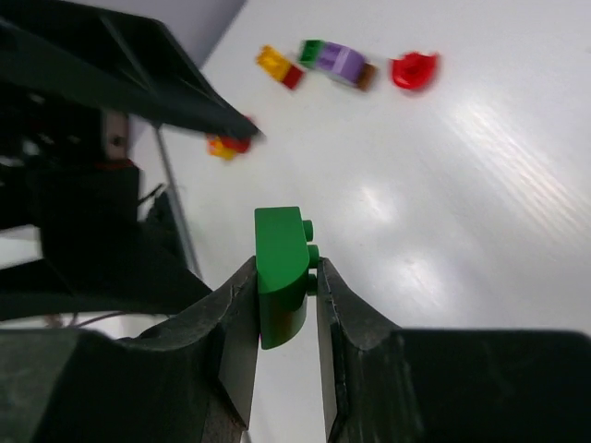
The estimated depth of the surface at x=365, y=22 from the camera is 17.9 inches.
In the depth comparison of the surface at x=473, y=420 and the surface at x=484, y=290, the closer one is the surface at x=473, y=420.
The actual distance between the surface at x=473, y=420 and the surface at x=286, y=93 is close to 21.4 inches.
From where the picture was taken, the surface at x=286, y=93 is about 20.9 inches away.
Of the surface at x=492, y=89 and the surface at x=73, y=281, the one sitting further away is the surface at x=492, y=89.
